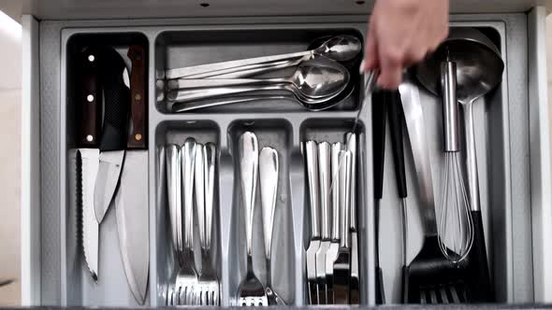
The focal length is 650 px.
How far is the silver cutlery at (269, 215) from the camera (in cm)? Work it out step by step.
Edges: (268, 147), (273, 305)
Physical span parallel to the image plane: about 22.9 cm
Apparent span = sqrt((273 - 268)^2 + (305 - 147)^2) = 158 px
Distance from the camera = focal length * physical span / apparent span = 650 * 22.9 / 158 = 94.2 cm
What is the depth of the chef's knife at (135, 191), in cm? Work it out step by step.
Edges: (133, 44), (136, 302)
Physical span parallel to the image plane: about 36.6 cm
Apparent span = sqrt((136 - 133)^2 + (302 - 44)^2) = 258 px
Distance from the camera = focal length * physical span / apparent span = 650 * 36.6 / 258 = 92.2 cm
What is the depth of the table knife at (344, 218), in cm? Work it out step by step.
Edges: (347, 151), (345, 301)
Physical span parallel to the image plane: about 21.0 cm
Apparent span = sqrt((347 - 345)^2 + (301 - 151)^2) = 150 px
Distance from the camera = focal length * physical span / apparent span = 650 * 21.0 / 150 = 91.0 cm
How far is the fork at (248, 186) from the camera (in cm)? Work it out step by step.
Edges: (253, 132), (253, 304)
Physical span parallel to the image plane: about 24.9 cm
Apparent span = 304 - 132 = 172 px
Distance from the camera = focal length * physical span / apparent span = 650 * 24.9 / 172 = 94.1 cm
